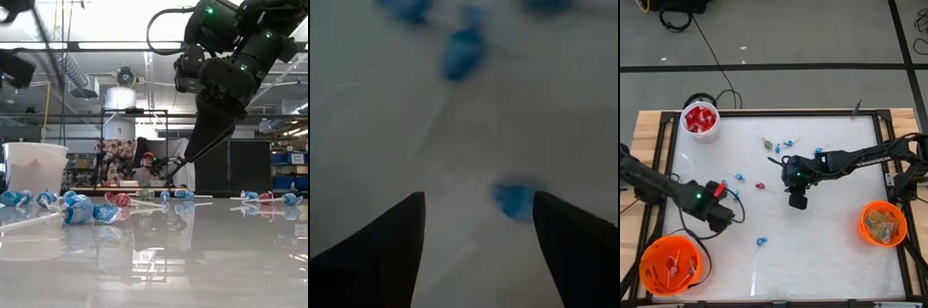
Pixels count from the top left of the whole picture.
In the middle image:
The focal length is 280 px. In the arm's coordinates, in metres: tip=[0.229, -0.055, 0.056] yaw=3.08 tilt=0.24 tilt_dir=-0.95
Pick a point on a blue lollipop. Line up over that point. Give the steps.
Blue lollipop: pixel (513, 198)
Going straight down, the gripper lands at: (489, 171)
Offset right in the picture ~ 0.014 m
Offset up in the picture ~ -0.017 m
Picture right, in the arm's axes = (cos(yaw), sin(yaw)) = (cos(3.08), sin(3.08)) = (-0.998, 0.062)
Picture up, in the arm's axes = (-sin(yaw), cos(yaw)) = (-0.062, -0.998)
Move = offset right * picture right + offset up * picture up = 0.014 * (-0.998, 0.062) + (-0.017) * (-0.062, -0.998) = (-0.013, 0.018) m
Goal = tip + move = (0.229, -0.055) + (-0.013, 0.018) = (0.216, -0.037) m
Length of the move = sqrt((-0.013)**2 + 0.018**2) = 0.022 m
Lined up already (within 0.02 m)? 0.022 >= 0.02, so no
